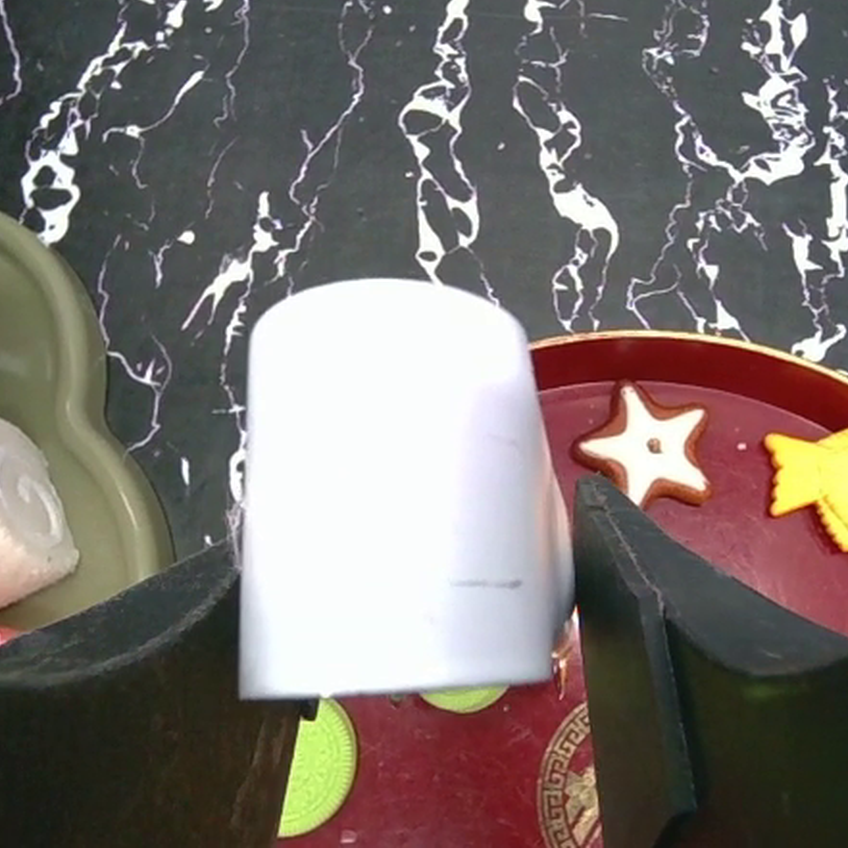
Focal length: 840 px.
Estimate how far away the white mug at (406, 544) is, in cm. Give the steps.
True size ≈ 5.3 cm
Opposite edges: (406, 281), (406, 691)
Size in pixels = 691 − 281 = 410 px
Depth = focal length × true size ÷ size in pixels = 840 × 5.3 ÷ 410 = 10.9 cm
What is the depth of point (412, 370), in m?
0.109
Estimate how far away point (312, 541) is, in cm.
10.1
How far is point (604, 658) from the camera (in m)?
0.103
